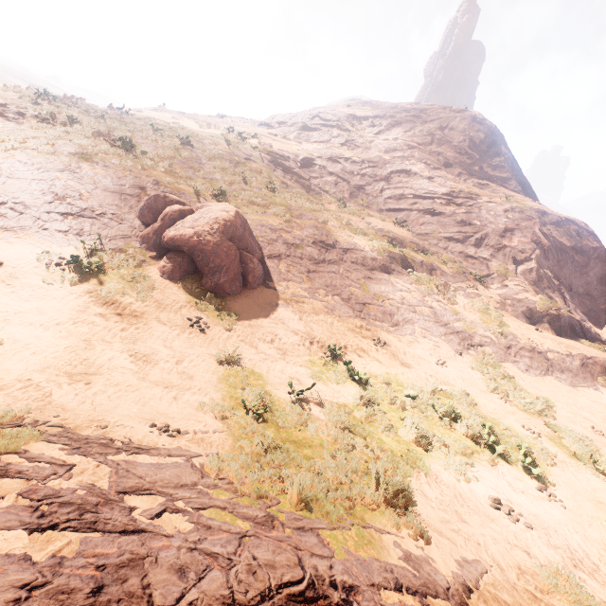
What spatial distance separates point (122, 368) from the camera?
6.70m

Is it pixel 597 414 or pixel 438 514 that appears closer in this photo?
pixel 438 514

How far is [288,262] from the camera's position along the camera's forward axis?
45.3 ft

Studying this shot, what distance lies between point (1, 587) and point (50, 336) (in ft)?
22.2

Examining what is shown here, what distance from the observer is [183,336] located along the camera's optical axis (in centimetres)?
867

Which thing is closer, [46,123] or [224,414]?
[224,414]

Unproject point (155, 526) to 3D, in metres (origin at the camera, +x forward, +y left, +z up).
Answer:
(2.63, 1.28, -1.94)

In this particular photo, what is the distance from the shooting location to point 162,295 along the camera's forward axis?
32.9ft

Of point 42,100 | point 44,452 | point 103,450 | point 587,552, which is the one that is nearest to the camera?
point 44,452

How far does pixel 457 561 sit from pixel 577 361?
635 inches

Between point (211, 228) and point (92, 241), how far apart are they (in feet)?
14.0

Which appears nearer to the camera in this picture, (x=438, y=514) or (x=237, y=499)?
(x=237, y=499)

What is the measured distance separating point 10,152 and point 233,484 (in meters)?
16.3

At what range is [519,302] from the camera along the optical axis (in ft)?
58.5

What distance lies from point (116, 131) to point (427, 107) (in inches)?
1672

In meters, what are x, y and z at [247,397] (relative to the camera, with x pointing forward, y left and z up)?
(6.87, 1.26, -2.14)

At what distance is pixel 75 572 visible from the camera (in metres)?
1.91

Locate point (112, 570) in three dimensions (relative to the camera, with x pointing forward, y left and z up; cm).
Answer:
(202, 127, -178)

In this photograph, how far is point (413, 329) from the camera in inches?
540

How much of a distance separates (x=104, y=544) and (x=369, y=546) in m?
2.79

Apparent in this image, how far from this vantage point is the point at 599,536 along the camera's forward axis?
6.14 meters

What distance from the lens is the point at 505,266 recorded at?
20531 mm

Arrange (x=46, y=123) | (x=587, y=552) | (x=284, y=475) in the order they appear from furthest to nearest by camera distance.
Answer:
(x=46, y=123) > (x=587, y=552) > (x=284, y=475)
